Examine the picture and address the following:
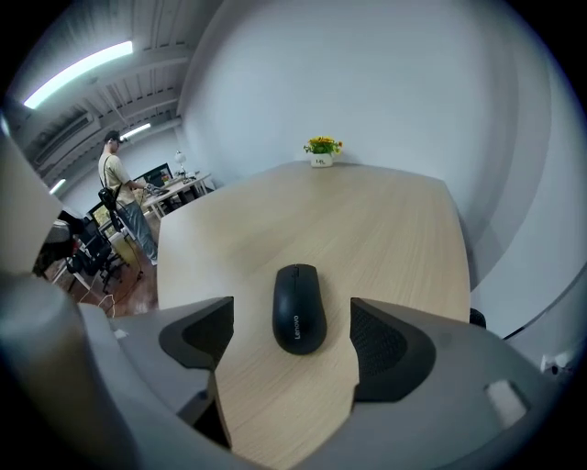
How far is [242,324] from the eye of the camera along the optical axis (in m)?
0.157

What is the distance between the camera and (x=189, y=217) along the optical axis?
485mm

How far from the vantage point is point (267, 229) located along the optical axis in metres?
0.323

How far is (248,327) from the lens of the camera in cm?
15.4

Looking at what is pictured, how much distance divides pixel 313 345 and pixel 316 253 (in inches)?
5.79

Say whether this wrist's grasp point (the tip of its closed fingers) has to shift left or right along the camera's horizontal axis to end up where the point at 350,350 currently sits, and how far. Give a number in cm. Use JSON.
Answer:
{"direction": "right", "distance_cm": 6.9}

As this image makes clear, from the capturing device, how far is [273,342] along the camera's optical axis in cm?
13.6

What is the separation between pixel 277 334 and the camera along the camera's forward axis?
126 mm

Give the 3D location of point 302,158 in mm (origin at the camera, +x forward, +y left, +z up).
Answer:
(1001, -64, 582)

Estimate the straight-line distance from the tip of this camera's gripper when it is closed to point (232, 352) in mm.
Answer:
115

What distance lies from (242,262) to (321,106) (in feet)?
3.220

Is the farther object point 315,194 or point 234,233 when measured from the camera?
point 315,194

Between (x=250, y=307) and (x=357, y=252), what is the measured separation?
191 mm

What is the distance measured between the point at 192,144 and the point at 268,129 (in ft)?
10.426

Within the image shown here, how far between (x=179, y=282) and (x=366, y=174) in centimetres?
75.3

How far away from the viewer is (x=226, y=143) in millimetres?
1628

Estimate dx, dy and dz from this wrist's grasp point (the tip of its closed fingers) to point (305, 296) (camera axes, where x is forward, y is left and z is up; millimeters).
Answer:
(39, -20, -18)

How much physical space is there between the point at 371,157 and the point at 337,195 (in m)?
0.508

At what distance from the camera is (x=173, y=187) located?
52.63 inches

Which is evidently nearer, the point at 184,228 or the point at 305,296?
the point at 305,296

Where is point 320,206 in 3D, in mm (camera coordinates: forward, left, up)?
(378, -74, 75)

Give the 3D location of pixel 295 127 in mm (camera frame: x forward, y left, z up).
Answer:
(878, -14, 782)

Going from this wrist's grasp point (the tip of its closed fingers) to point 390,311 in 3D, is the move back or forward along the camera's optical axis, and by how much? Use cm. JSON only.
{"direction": "back", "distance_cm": 5.0}

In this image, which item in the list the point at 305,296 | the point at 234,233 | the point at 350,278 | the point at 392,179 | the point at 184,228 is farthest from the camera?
the point at 392,179

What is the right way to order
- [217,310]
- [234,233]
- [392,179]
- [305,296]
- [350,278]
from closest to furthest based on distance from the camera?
[217,310] → [305,296] → [350,278] → [234,233] → [392,179]

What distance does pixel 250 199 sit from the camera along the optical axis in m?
0.500

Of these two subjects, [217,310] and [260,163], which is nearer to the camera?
[217,310]
